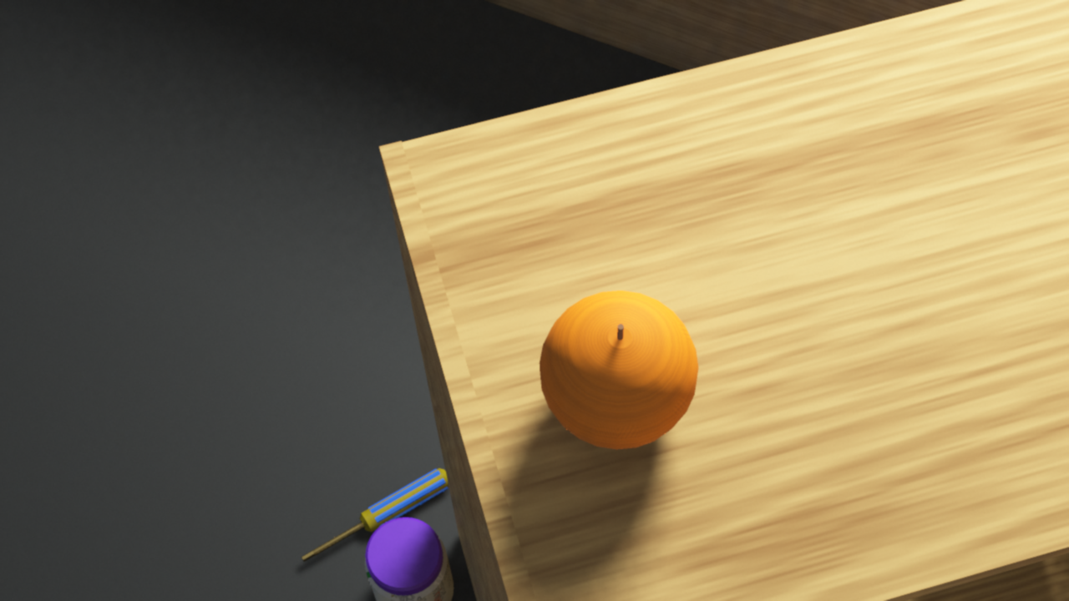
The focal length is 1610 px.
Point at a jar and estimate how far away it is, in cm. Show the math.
Location: (407, 563)
Edges: (365, 559), (448, 559)
Apparent span = 448 - 365 = 83 px
Real span ≈ 6.1 cm
Depth = focal length × real span / apparent span = 1610 × 6.1 / 83 = 118.3 cm
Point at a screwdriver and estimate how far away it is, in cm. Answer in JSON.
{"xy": [392, 507], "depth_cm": 128.7}
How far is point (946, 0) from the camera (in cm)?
126.6
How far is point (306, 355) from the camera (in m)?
1.369
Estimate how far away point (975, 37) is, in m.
0.803
